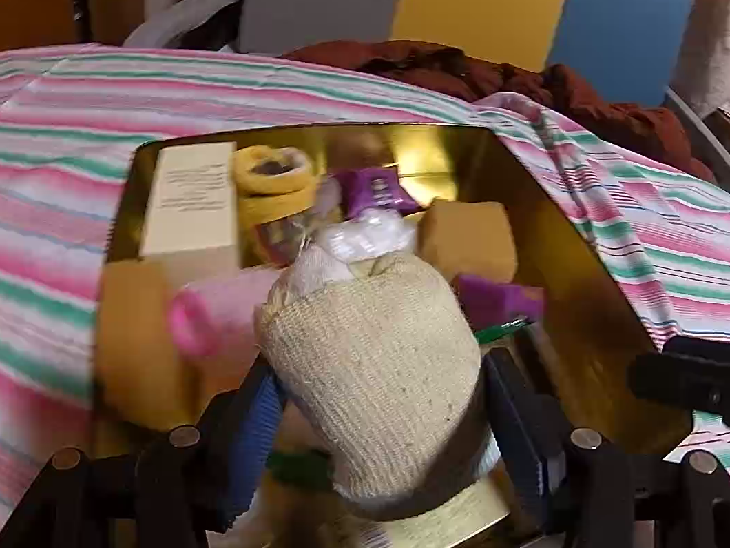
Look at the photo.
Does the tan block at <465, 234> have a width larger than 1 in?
yes
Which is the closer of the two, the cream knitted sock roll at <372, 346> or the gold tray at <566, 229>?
The cream knitted sock roll, it seems.
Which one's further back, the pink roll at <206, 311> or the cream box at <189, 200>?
The cream box is further away.
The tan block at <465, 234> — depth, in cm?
It's about 25.9 cm away.
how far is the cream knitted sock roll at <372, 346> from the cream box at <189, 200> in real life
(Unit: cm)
Around 16.7 cm, point to point.
